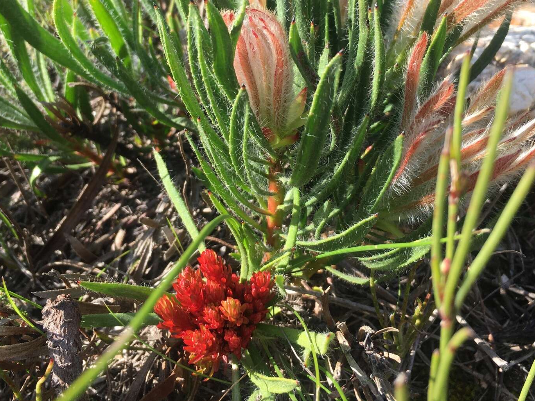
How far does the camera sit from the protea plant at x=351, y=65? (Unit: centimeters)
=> roughly 45.5 centimeters
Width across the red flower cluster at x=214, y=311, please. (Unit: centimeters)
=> roughly 7.1 centimeters
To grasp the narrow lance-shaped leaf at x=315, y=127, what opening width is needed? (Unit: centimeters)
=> roughly 1.3 centimeters
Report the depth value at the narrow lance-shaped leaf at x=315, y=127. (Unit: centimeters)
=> roughly 41.5 centimeters
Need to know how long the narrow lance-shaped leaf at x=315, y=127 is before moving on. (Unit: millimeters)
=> roughly 83 millimeters
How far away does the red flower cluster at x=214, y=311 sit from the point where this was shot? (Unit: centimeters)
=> roughly 43.8 centimeters
